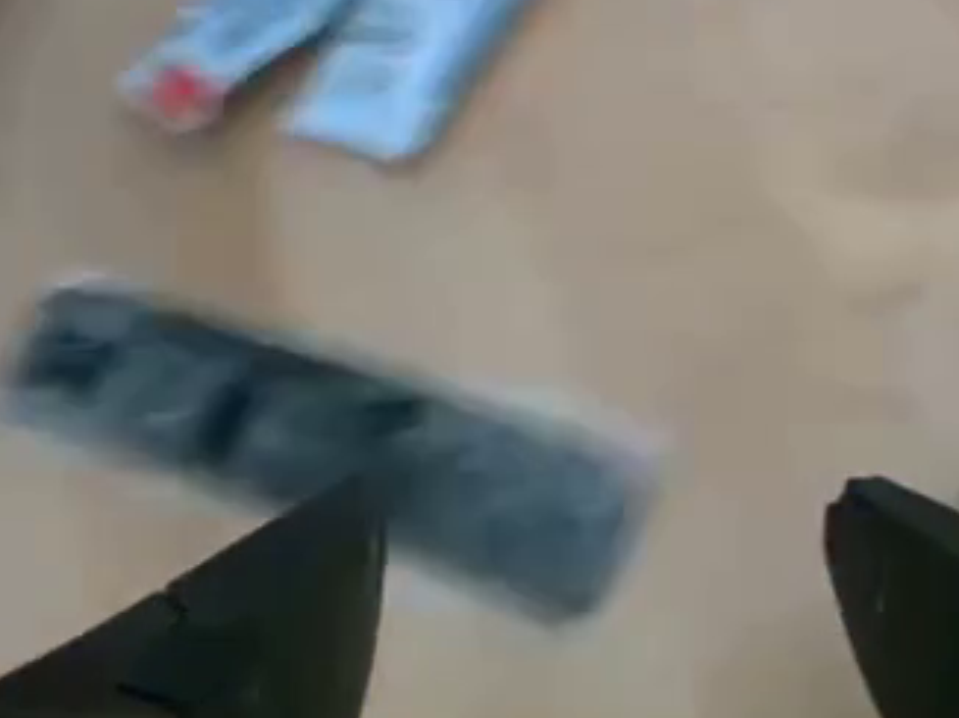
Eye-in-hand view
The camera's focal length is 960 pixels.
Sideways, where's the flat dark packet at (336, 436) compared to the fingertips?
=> left 0.040 m
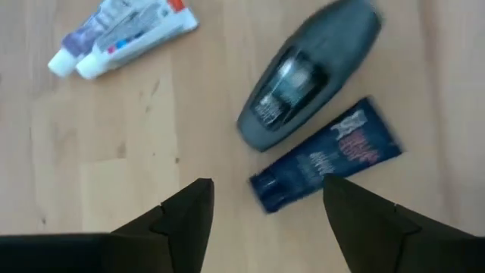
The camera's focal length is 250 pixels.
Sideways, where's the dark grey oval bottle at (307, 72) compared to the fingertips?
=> right 0.029 m
